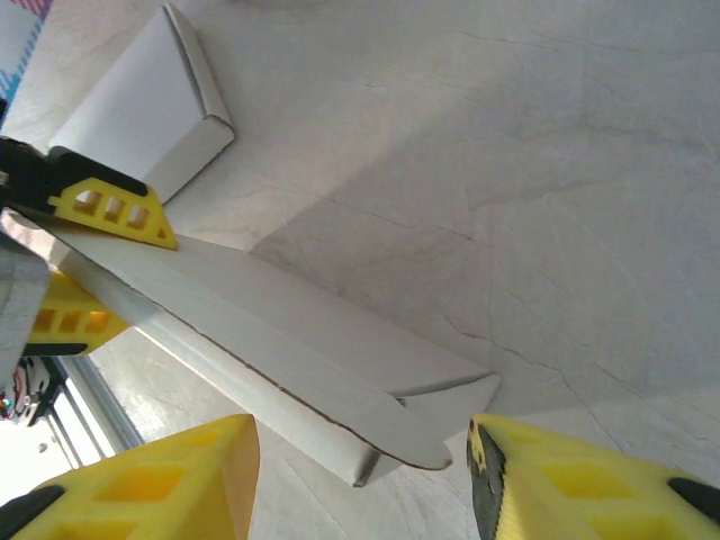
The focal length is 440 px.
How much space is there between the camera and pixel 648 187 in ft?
0.679

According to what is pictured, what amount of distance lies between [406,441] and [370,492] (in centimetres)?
16.6

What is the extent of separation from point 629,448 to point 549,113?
0.556ft

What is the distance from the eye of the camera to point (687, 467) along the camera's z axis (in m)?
0.188

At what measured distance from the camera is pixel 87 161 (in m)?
0.174

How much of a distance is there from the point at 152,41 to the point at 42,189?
0.887 ft

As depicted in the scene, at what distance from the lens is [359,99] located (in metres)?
0.297

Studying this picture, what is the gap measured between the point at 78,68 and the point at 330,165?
39.0 cm

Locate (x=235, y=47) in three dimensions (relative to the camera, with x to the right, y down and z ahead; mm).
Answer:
(-99, -187, 366)

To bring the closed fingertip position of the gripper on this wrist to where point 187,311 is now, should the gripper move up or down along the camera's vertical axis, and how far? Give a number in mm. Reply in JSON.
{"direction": "up", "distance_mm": 22}

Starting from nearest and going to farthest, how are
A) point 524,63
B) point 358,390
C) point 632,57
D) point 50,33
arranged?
1. point 358,390
2. point 632,57
3. point 524,63
4. point 50,33

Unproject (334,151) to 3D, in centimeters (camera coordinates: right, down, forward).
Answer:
(-1.4, -8.2, 30.2)

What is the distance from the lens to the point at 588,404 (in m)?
0.209

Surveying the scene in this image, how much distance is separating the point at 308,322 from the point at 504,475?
126mm

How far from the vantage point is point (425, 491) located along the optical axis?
0.798ft

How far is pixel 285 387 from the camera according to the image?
0.397ft

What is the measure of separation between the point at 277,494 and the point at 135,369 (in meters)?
0.177

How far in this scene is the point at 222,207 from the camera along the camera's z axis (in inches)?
13.82

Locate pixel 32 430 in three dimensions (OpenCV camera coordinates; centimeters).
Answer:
(-33.4, 16.4, 45.3)

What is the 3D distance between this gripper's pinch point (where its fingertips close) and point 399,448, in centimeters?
2.5

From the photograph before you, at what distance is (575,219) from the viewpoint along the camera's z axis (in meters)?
0.221

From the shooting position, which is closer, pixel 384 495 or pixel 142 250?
pixel 142 250

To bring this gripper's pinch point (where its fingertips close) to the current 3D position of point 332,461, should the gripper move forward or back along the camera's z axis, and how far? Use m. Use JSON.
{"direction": "forward", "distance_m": 0.028}

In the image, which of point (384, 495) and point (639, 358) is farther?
point (384, 495)

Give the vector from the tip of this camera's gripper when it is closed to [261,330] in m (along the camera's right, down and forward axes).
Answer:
(-0.034, -0.015, 0.061)

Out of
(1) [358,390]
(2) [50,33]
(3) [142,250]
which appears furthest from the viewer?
(2) [50,33]

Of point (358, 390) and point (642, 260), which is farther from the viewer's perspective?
point (642, 260)
